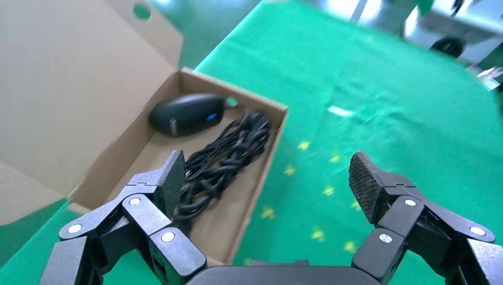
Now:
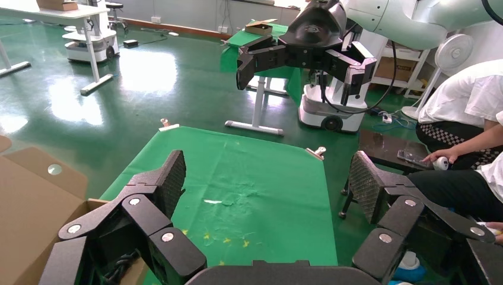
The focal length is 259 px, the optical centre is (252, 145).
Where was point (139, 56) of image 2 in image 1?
out of view
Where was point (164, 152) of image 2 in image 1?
[272, 30]
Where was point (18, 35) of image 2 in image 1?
out of view
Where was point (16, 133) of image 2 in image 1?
out of view
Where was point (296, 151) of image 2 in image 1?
[452, 68]
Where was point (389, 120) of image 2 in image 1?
out of view
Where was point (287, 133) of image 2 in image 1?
hidden
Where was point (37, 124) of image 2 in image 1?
out of view
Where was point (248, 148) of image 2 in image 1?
[386, 49]
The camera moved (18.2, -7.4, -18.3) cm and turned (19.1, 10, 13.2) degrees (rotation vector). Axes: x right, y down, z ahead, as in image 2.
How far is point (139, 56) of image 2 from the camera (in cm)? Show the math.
In image 1: out of view, so can't triangulate
Depth ~ 365.0 cm
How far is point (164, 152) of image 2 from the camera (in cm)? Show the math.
In image 1: (272, 30)
Lens distortion: small
Corrected for the turn = (272, 30) rotated by (-19.1, -10, -13.2) degrees = (212, 126)
Shift in x = 212 - 164 = 48 px
Pixels from centre = 212 - 252 = -40 px
Depth = (focal length * move right - pixels from centre * move ahead) / shift = (259 * 18.2 - (-40) * (-18.3)) / 48 = (4713.8 - 732) / 48 = 3981.8 / 48 = 83.0 cm
